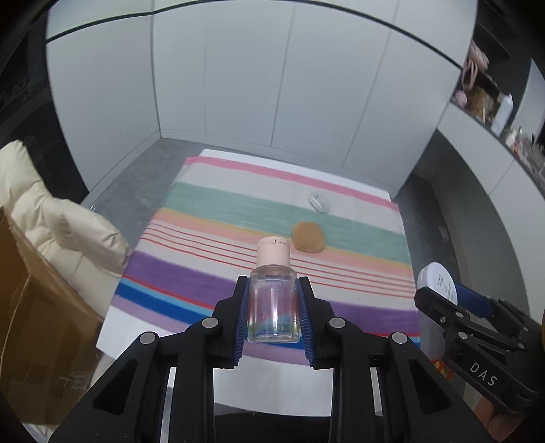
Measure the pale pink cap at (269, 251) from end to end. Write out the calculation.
Actual size ≈ 1.9 cm
Edge pixels: (257, 251), (289, 251)
Size in pixels = 289 − 257 = 32 px
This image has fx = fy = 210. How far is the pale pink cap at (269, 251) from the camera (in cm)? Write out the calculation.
Distance = focal length × actual size ÷ size in pixels = 210 × 1.9 ÷ 32 = 12.5 cm
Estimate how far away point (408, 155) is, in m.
1.012
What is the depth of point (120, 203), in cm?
96.0
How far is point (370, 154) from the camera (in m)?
1.110
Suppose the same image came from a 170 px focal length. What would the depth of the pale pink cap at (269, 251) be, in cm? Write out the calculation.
Distance = focal length × actual size ÷ size in pixels = 170 × 1.9 ÷ 32 = 10.1 cm
